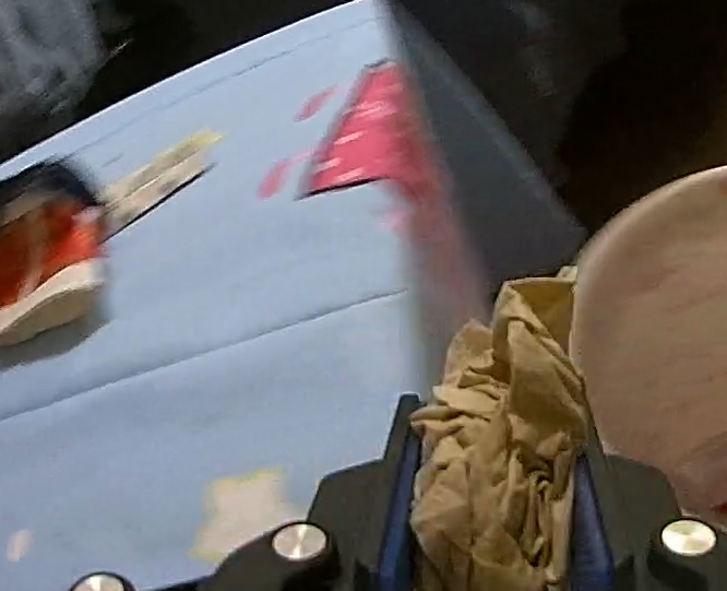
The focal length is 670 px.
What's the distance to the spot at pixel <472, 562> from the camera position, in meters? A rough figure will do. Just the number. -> 0.09
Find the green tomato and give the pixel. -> no green tomato in this image
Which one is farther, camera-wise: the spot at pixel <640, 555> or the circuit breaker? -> no circuit breaker visible
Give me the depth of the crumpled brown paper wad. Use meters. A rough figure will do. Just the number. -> 0.10
